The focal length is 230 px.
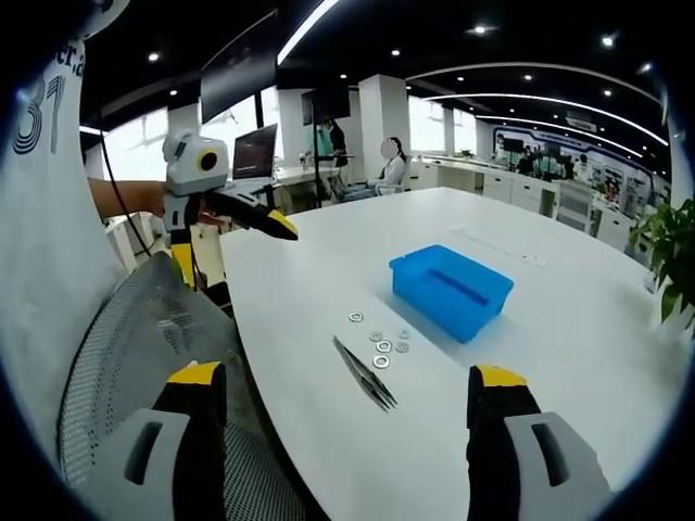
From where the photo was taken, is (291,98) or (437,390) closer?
(437,390)

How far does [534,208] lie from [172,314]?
9.329 ft

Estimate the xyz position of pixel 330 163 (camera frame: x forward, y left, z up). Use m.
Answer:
(2.233, 0.198, 1.069)

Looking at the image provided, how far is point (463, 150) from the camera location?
484.1 cm

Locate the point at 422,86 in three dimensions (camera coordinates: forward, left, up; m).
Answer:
(3.710, -1.609, 3.934)

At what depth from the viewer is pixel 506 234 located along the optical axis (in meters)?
0.561

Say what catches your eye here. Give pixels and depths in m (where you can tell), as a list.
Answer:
- mesh chair [164,359]
- tweezers [366,375]: 0.235 m

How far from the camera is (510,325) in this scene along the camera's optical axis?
0.887ft

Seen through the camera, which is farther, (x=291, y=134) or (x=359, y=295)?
(x=291, y=134)

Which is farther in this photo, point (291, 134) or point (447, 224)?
point (291, 134)

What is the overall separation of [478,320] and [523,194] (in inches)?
101.77

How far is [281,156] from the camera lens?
12.683ft

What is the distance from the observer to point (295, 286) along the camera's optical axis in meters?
0.404

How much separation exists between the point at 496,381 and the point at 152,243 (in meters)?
4.528

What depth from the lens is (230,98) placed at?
658 millimetres

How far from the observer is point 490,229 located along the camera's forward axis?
0.599 metres

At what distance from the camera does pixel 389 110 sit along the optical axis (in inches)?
140.57

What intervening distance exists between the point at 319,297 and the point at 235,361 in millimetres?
169
